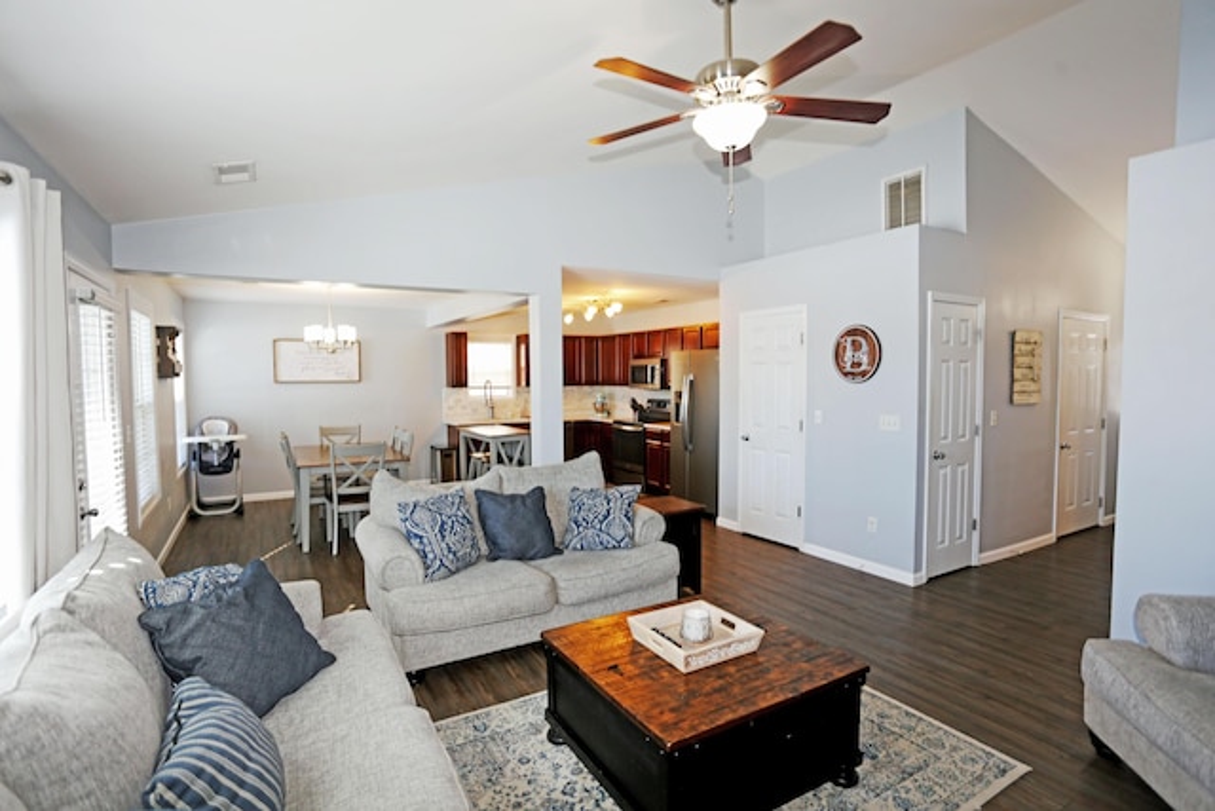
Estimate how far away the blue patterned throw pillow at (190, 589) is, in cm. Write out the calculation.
Edges: (139, 598), (242, 571)
True size ≈ 35.9 cm
Size in pixels = √((242 - 139)² + (598 - 571)²) = 106 px
Focal length ≈ 620 px
Distance from the camera = focal length · true size / size in pixels = 620 · 35.9 / 106 = 210.0 cm
